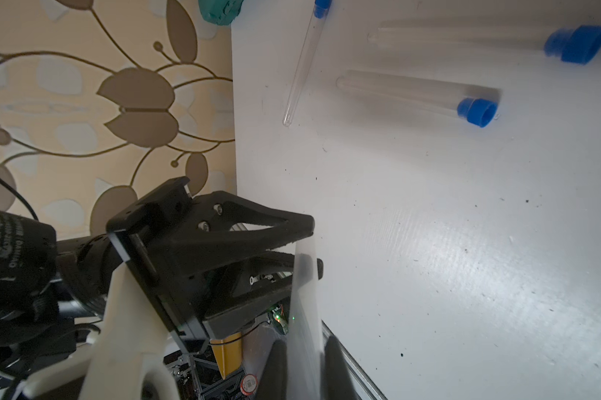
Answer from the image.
Q1. Please tell me how far I should go up or down in the gripper's own frame to center on the blue stopper at pixel (576, 44). [centimetres] No need to be exact. Reply in plain English.
A1. Offset is 10 centimetres up.

Q2. How far in the gripper's pointing direction does the blue stopper at pixel (576, 44) lie beyond the fingertips, in centimetres? No need to be exact. Reply in plain English.
A2. Estimated 9 centimetres.

Q3. Which way is the blue stopper at pixel (576, 44), left or right of the gripper jaws? Reply in plain English.
A3. Should be right.

